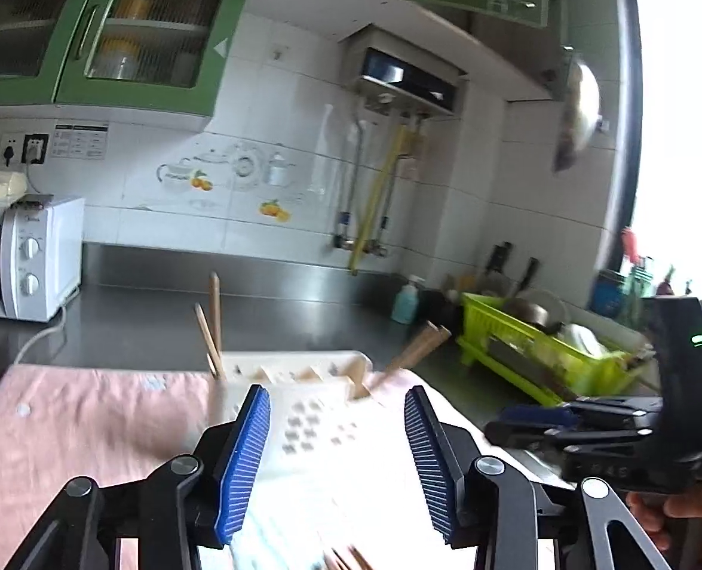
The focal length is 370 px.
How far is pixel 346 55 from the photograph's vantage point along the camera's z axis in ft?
3.401

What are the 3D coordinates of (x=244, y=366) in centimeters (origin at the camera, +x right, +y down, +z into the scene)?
(-11.9, 9.1, 39.2)

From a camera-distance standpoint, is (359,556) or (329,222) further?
(329,222)

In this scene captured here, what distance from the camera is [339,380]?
15.20 inches

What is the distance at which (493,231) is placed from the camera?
50.46 inches

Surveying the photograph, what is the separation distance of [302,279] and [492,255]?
2.245 ft

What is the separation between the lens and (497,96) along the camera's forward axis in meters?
1.181

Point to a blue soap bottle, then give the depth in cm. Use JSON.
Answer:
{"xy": [407, 301], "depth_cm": 121.7}

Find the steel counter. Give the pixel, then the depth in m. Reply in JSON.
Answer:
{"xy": [166, 316], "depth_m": 0.819}

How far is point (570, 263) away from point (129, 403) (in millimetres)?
1178

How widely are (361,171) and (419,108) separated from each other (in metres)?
0.293

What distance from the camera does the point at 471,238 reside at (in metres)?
1.306

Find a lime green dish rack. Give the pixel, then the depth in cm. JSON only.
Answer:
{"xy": [531, 351], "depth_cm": 77.4}

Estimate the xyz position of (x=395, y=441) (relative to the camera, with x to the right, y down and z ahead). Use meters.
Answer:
(0.070, 0.237, 0.524)

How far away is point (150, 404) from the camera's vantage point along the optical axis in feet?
1.502

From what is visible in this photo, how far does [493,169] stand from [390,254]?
513mm

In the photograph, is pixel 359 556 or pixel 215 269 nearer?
pixel 359 556

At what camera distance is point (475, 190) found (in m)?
1.253

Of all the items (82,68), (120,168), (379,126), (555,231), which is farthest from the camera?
(379,126)

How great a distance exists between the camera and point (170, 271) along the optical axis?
100.4 centimetres
